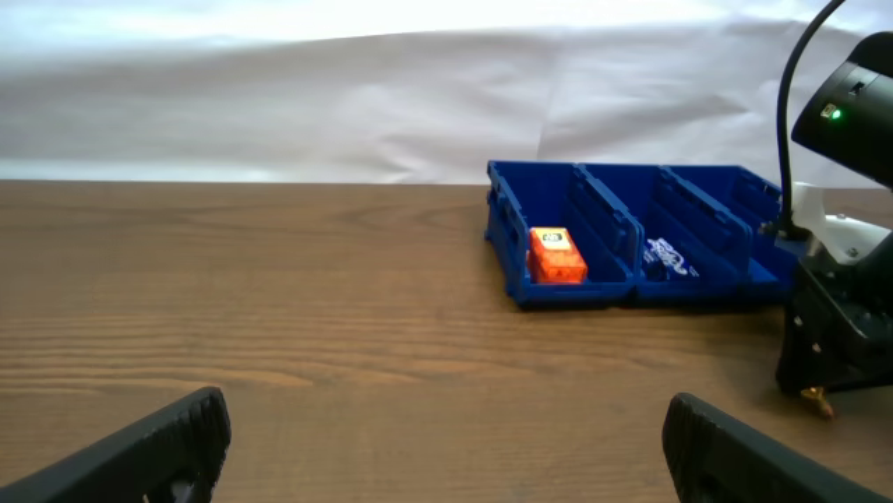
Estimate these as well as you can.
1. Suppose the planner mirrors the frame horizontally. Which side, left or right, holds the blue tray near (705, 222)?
Left.
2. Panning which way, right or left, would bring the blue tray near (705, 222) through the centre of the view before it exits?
Right.
